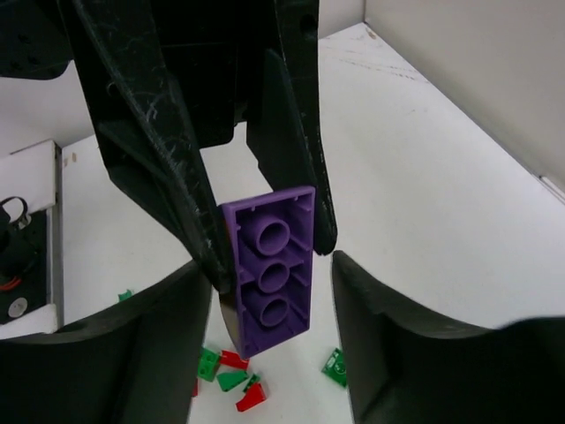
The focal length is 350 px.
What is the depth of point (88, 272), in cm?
54.1
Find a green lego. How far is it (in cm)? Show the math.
Position in the image: (208, 364)
Opposite edges: (205, 379), (211, 352)
Span in pixels = √((211 - 205)² + (379 - 352)²) = 28 px
Physical span ≈ 3.1 cm
Distance = focal length × physical span / span in pixels = 350 × 3.1 / 28 = 38.8 cm
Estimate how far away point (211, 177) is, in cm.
59.5
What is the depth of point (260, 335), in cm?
13.1
